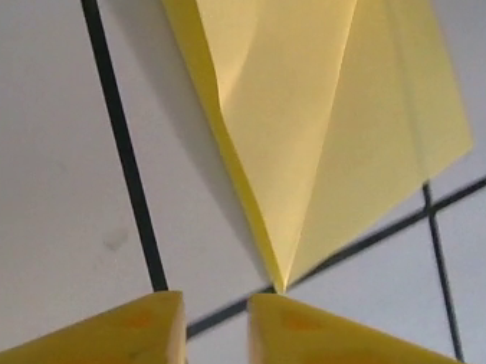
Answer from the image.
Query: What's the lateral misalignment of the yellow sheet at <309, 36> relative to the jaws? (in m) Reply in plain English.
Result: Compared with the fingertips, the yellow sheet at <309, 36> sits off to the side by 0.029 m to the right.
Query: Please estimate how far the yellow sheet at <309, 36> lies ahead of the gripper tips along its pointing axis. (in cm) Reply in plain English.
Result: In the gripper's forward direction, the gap from the tips to the yellow sheet at <309, 36> measures 9.2 cm.
